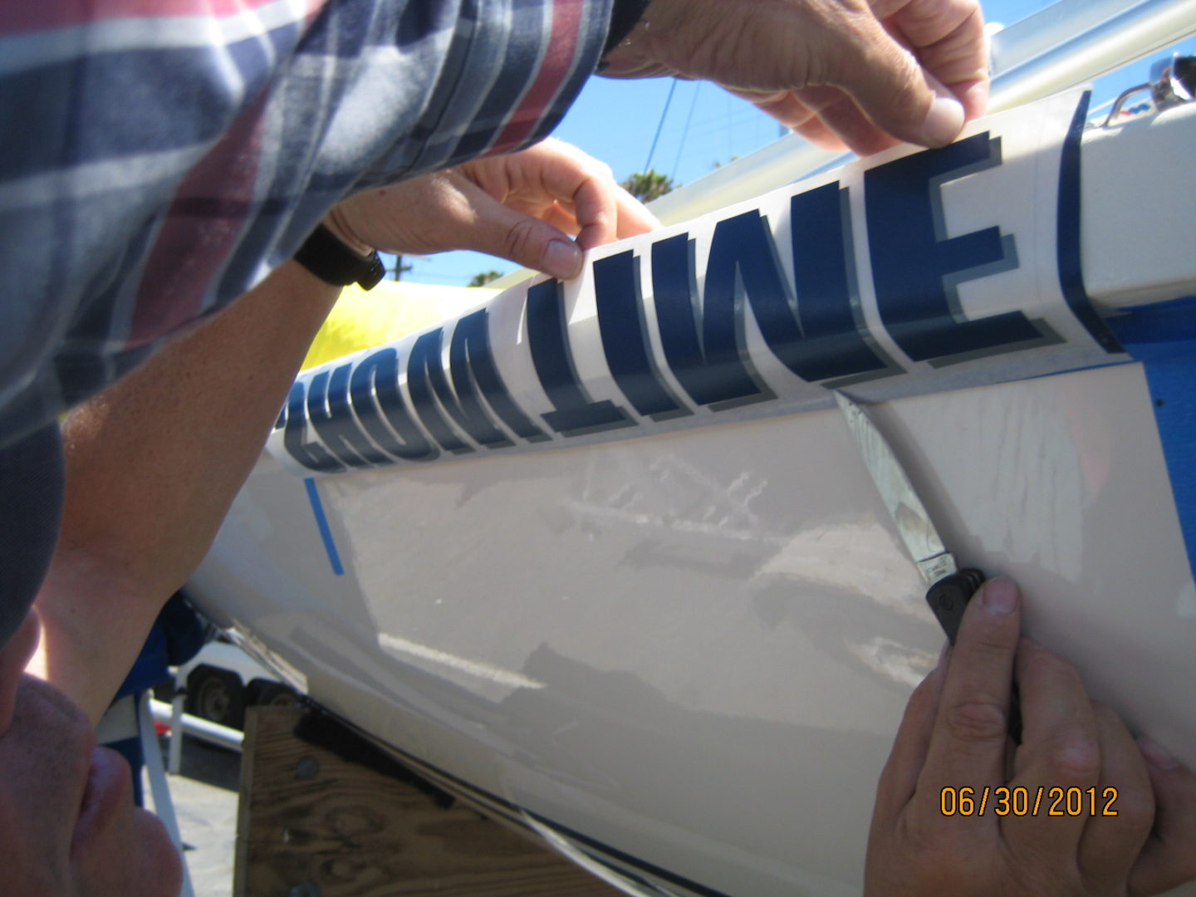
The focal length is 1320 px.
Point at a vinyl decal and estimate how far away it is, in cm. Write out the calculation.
Location: (747, 315)
Edge pixels: (269, 440), (1076, 225)
Apparent size = sqrt((1076 - 269)**2 + (440 - 225)**2) = 835 px
Actual size ~ 55.0 cm
Distance from the camera = focal length * actual size / apparent size = 1320 * 55.0 / 835 = 86.9 cm
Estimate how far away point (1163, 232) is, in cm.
72.9
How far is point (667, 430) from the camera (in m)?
0.98
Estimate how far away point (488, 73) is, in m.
0.61
